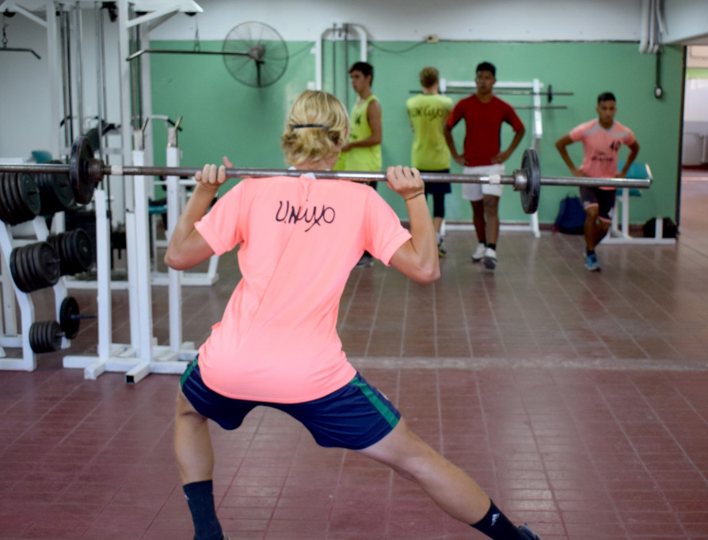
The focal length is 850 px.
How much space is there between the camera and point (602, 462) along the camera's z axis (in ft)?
11.0

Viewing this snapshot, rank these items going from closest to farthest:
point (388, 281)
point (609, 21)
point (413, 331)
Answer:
point (413, 331), point (388, 281), point (609, 21)

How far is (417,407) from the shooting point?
402cm

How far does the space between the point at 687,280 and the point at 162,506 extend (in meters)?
5.32

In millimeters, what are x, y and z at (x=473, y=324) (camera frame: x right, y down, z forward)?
(783, 359, 5564)

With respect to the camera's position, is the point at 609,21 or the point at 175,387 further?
the point at 609,21

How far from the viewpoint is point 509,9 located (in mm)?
9397

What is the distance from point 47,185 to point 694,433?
3.55 meters

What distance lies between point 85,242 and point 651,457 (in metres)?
3.27

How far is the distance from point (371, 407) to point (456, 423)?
66.8 inches

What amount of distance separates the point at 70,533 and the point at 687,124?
1900 cm

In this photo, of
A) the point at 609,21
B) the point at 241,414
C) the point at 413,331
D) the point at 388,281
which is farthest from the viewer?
the point at 609,21

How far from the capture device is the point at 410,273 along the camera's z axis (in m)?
2.26

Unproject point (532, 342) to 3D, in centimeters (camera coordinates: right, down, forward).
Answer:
(108, 44, 512)

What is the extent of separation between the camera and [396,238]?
7.25 feet

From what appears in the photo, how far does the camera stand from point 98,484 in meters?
3.16

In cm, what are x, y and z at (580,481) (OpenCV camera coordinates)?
(86, 80, 318)

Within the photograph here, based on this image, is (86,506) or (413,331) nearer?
(86,506)

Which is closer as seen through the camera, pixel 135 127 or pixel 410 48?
pixel 135 127

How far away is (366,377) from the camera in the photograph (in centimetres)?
442

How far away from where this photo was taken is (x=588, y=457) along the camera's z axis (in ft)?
11.2

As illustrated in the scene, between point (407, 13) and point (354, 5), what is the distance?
1.95 feet

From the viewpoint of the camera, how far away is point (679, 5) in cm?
872
